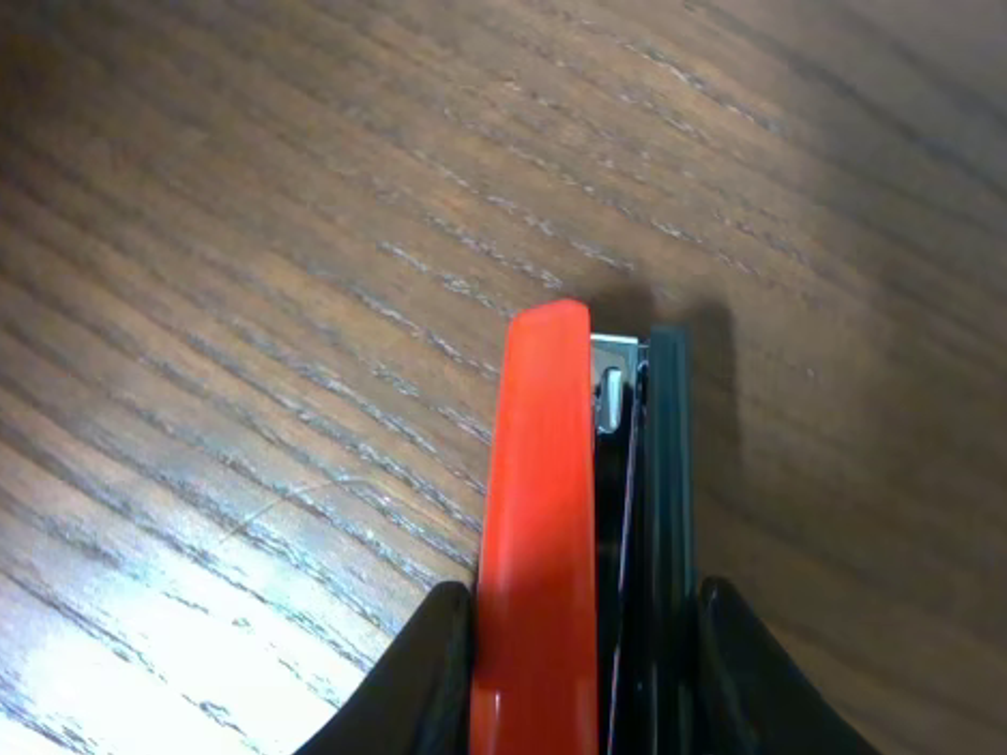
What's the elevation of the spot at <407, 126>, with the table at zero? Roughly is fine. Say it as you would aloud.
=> Zero centimetres.
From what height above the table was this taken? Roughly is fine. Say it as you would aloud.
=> Eleven centimetres.
